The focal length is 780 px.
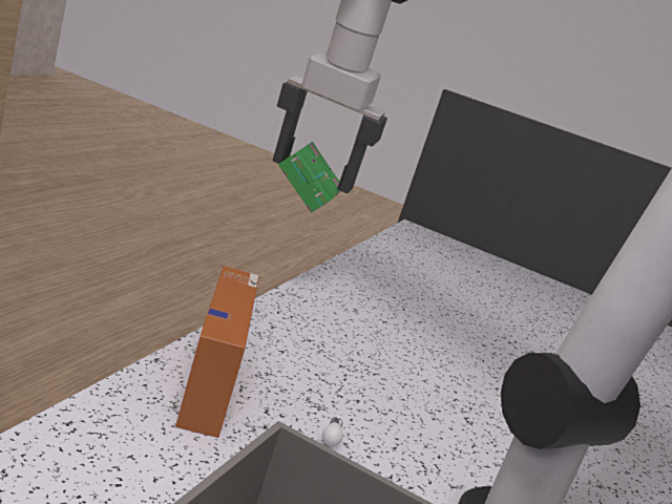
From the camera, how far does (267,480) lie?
58.3 cm

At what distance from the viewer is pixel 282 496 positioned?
57.9cm

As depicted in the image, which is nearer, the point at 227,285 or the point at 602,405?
the point at 602,405

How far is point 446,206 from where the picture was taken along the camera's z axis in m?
1.513

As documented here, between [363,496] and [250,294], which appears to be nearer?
[363,496]

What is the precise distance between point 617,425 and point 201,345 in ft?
1.072

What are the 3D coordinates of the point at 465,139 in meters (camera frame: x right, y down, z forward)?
(0.246, -0.214, 1.475)

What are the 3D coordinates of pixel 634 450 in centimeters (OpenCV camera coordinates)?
(33.9, 22.6, 88.4)

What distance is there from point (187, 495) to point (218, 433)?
0.194 metres

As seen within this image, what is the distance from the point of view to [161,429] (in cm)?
65.1

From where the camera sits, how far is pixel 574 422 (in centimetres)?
54.2

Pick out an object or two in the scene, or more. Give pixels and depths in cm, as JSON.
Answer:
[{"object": "box", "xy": [218, 354], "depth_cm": 63.8}, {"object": "bulb", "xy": [333, 432], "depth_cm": 69.7}]

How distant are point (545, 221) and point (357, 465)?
0.994 metres

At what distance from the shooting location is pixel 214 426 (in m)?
0.660

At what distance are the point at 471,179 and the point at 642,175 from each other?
0.302 metres

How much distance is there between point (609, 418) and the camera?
1.838ft

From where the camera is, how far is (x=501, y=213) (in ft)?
4.845

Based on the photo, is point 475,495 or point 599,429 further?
point 475,495
